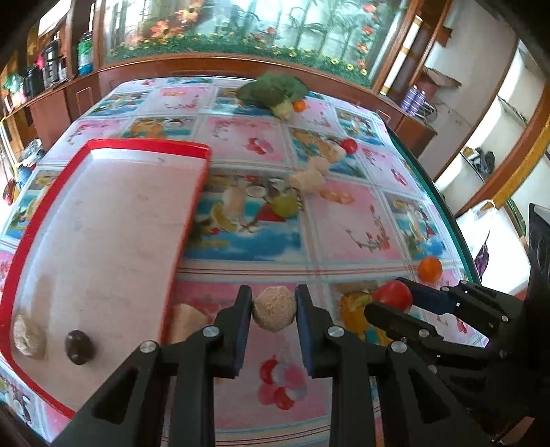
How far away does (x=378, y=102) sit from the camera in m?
1.063

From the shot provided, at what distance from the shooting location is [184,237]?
0.510ft

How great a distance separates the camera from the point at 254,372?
0.450 ft

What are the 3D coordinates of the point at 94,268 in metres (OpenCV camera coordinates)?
(-0.162, 0.029, 0.141)

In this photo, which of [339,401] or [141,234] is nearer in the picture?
[339,401]

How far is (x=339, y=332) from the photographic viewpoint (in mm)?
76

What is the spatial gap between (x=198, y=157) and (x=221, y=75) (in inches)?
42.03

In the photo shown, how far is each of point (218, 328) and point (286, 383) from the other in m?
0.101

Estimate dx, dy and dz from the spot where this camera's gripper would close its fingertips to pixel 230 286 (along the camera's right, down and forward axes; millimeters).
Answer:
(-35, 7, 41)

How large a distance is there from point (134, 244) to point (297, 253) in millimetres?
157

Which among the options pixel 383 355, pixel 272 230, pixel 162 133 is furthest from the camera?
pixel 162 133

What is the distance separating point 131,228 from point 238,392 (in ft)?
0.570

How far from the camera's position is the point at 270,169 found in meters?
0.266

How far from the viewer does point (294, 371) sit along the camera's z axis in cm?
14.3

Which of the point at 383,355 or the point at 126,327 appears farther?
the point at 126,327

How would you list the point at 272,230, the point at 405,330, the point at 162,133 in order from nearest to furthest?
the point at 405,330 → the point at 272,230 → the point at 162,133

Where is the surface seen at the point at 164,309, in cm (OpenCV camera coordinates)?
(-7.0, 4.8, 11.9)

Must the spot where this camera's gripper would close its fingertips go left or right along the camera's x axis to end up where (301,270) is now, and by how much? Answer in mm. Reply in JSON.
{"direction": "right", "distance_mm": 28}

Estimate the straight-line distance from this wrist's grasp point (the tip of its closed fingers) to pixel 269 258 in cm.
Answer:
6.7

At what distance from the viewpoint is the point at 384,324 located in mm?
124

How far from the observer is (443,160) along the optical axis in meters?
1.062

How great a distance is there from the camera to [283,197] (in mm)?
214

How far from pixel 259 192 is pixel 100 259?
185 millimetres

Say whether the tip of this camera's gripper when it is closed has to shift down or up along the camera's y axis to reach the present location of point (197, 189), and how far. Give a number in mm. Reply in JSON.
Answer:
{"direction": "up", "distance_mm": 78}

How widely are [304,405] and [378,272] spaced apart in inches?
6.33

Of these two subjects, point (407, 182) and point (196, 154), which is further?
point (407, 182)

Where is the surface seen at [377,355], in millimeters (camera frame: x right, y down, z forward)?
(41, 46, 66)
